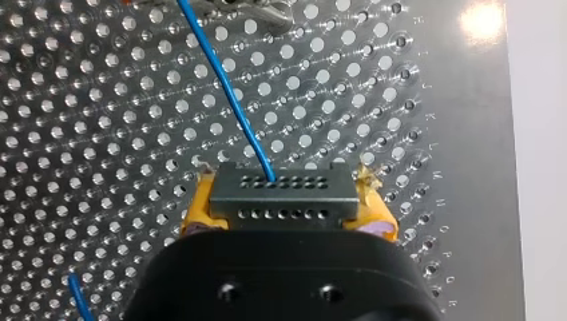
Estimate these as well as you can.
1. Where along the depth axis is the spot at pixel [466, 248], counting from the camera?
About 28.5 cm
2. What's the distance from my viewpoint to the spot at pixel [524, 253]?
About 28.6 cm
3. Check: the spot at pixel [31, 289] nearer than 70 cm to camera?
Yes
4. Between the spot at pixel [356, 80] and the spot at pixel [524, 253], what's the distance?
About 17.3 cm
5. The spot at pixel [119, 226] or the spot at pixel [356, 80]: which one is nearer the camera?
The spot at pixel [356, 80]
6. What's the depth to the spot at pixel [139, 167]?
About 30.1 cm
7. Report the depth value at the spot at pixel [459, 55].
About 25.1 cm
